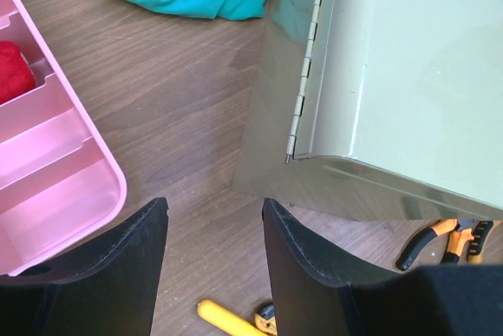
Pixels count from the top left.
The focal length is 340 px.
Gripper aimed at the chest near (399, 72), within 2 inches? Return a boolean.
false
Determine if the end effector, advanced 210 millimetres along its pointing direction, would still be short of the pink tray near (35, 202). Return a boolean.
false
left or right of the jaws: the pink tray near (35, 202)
Left, as far as I can tell.
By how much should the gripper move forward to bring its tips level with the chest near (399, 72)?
7.3 centimetres or so.
